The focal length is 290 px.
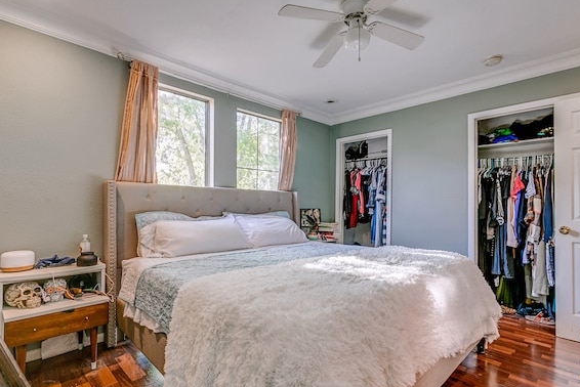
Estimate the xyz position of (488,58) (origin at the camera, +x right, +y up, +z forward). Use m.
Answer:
(1.89, 1.28, 2.74)

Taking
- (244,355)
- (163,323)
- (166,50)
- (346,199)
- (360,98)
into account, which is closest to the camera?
(244,355)

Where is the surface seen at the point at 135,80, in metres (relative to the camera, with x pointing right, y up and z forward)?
(-1.38, 1.01, 2.63)

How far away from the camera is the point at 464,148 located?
130 inches

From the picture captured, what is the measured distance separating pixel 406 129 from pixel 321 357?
354 cm

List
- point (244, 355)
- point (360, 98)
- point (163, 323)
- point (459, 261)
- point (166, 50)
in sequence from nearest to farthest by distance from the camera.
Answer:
point (244, 355) < point (163, 323) < point (459, 261) < point (166, 50) < point (360, 98)

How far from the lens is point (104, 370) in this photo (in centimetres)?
202

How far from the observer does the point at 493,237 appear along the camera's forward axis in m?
3.21

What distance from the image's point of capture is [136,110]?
2647 millimetres

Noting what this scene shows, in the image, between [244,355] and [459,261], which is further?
[459,261]

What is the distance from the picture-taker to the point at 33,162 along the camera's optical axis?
2.19m

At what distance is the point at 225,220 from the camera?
2.80 metres

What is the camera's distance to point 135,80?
263 centimetres

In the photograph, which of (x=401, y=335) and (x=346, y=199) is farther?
(x=346, y=199)

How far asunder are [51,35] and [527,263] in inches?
190

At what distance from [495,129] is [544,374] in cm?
251

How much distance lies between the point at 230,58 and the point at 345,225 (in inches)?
116

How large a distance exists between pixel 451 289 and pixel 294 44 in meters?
2.25

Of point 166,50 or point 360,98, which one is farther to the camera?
point 360,98

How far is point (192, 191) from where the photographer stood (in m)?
2.93

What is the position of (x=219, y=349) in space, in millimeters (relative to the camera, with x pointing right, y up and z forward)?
(-269, -603, 1109)

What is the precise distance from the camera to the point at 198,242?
2411 millimetres

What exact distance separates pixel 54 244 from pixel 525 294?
4.54 m
